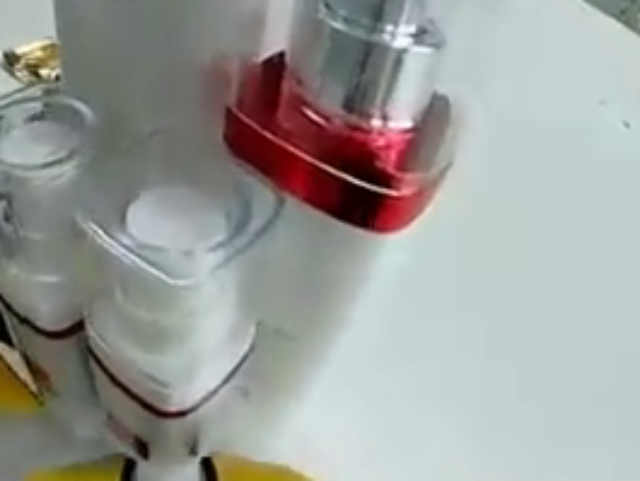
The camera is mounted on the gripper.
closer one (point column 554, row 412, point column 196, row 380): point column 196, row 380
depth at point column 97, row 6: 9 cm
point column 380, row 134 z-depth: 8 cm
